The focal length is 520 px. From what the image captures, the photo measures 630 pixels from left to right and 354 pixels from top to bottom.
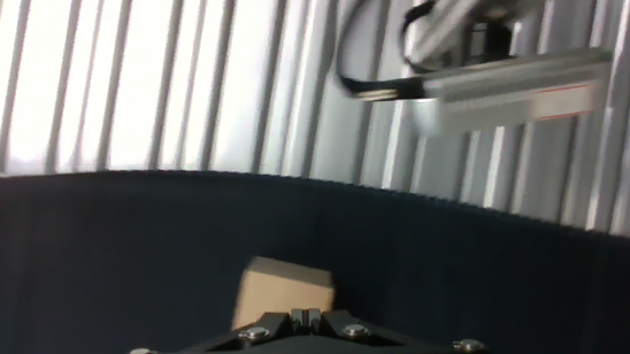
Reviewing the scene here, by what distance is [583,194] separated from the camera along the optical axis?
0.398 meters

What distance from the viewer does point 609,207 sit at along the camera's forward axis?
1.305 feet

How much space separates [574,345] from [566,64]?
0.271 meters

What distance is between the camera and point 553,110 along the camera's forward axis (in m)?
0.217

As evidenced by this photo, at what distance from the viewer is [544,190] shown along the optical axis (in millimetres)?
399

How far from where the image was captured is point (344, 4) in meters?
0.397

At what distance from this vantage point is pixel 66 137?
401 mm

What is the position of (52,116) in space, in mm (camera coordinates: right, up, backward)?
(-202, 46, -400)

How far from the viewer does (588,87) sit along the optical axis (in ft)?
0.701

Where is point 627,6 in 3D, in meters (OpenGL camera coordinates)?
(0.236, 0.129, -0.393)

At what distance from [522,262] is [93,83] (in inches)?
13.98

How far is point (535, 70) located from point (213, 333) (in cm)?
30.2

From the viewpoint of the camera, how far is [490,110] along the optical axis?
0.710 feet

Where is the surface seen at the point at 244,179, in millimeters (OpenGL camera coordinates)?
(-54, -2, -397)

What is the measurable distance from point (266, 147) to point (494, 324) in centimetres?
22.1

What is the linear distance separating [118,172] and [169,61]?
94 mm

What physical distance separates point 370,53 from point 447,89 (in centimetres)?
19.4

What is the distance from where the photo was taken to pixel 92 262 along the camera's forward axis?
1.314 feet
